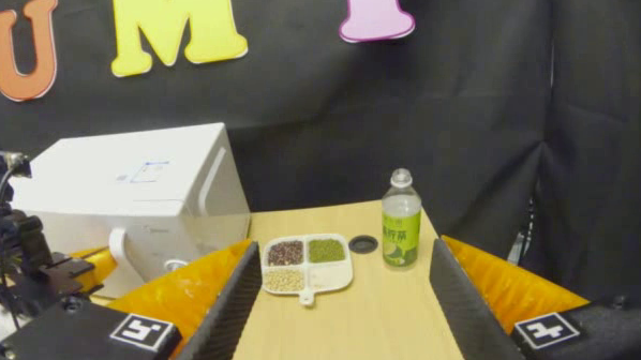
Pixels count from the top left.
farther from camera: the white divided tray at (307, 265) than the microwave oven at (132, 191)?
Yes.

Is the point at (209, 152) farther from the camera than the point at (264, 77), or is it the other way around?
The point at (264, 77).

Need the closer of the point at (60, 197) and the point at (477, 88) to the camera.
The point at (60, 197).

Can you tell how far the point at (504, 235) is from the camera? Round it.
1.00 m.

What's the distance to the point at (617, 74) from the camera position? Round it.
0.47 m.

Q: distance between the microwave oven at (132, 191) and the white divided tray at (307, 265)? Round it.
0.33 m.

